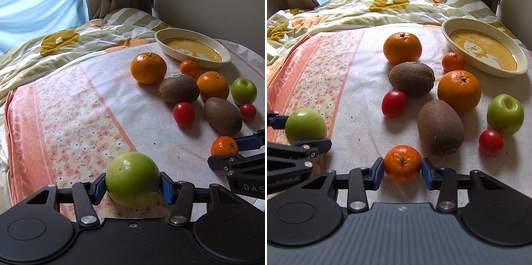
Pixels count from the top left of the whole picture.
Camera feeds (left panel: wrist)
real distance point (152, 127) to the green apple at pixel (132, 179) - 10.7 cm
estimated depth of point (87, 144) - 19.4 cm
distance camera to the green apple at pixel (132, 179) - 11.4 cm
